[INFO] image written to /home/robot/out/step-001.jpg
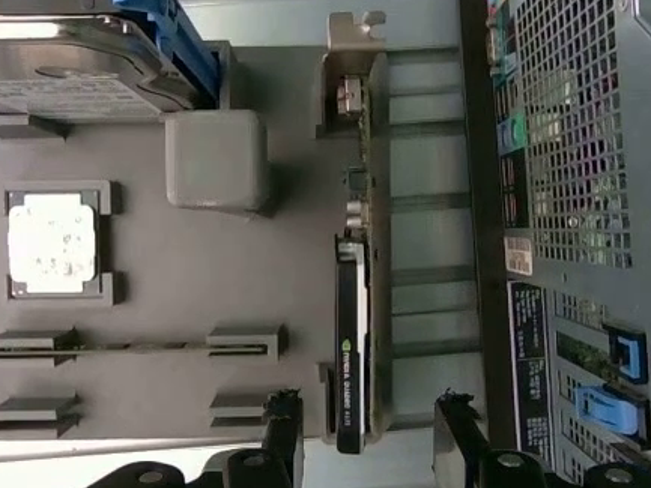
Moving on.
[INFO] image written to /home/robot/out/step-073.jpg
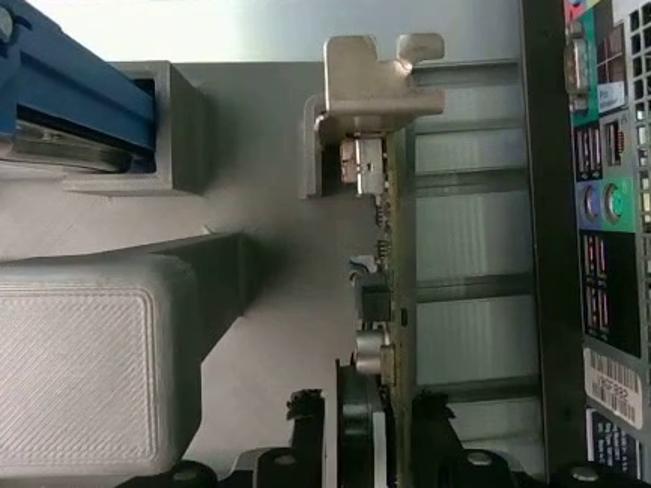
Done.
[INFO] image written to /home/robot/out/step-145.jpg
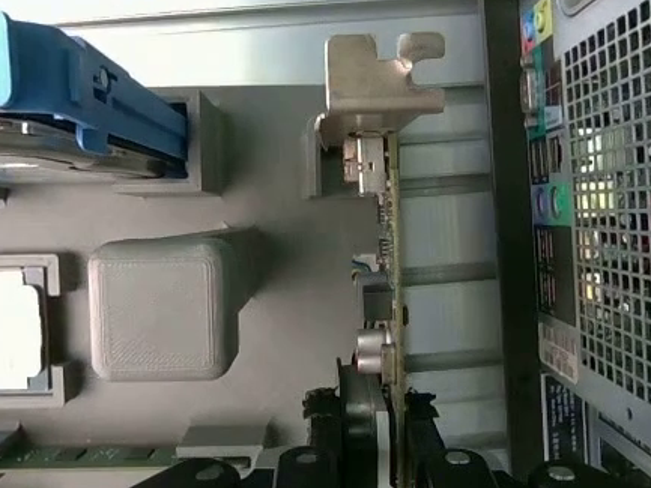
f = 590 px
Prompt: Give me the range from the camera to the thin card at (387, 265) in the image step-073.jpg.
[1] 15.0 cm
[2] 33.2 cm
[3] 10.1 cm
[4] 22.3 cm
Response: 1

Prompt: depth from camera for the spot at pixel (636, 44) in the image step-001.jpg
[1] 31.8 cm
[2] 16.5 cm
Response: 2

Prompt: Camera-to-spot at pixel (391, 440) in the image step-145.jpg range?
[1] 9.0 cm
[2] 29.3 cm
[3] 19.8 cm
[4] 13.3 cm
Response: 4

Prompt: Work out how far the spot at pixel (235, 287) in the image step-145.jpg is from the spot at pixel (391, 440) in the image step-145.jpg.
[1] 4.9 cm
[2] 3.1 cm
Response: 1

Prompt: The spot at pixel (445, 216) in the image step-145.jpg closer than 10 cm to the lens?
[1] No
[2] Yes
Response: 1

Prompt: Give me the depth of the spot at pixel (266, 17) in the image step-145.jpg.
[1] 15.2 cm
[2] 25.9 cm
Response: 2

